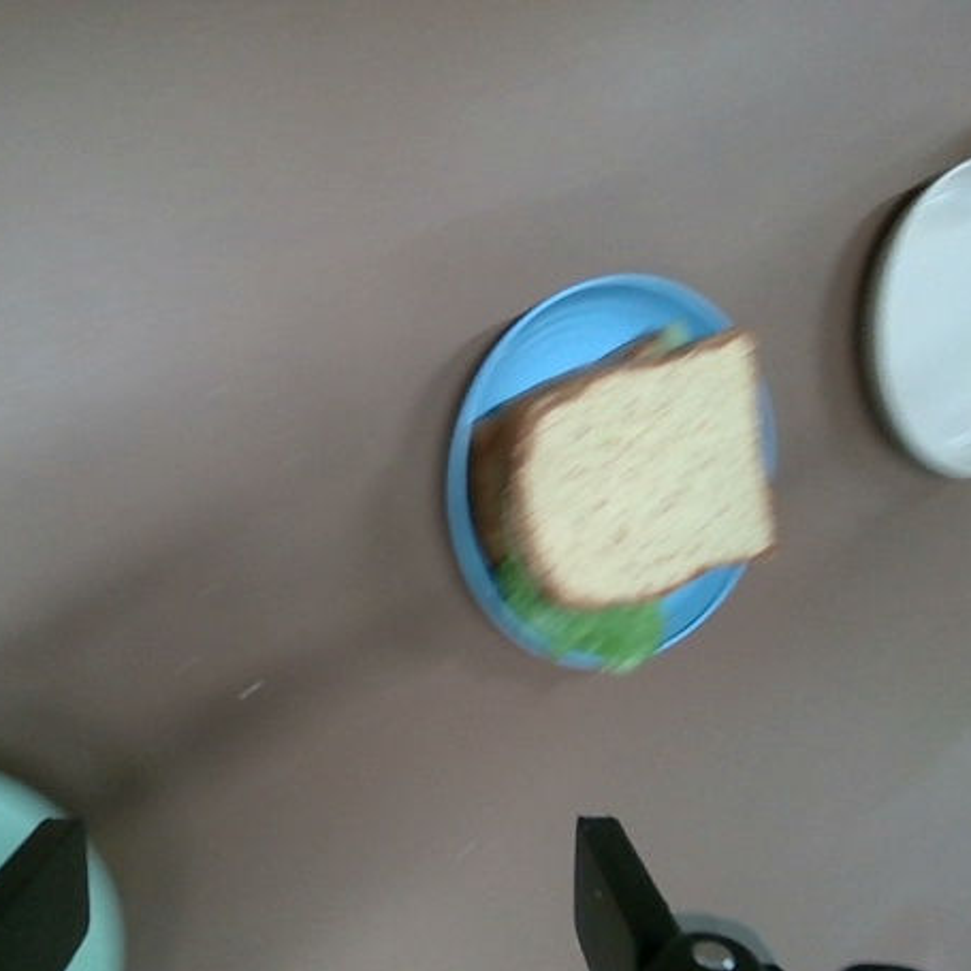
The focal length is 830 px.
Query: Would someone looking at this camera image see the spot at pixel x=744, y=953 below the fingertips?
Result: Yes
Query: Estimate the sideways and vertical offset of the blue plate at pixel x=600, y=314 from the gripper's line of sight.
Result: Right 120 mm / up 145 mm
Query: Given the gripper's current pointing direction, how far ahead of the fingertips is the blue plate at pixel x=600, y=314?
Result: ~276 mm
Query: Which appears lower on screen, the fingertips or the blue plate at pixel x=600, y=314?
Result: The fingertips
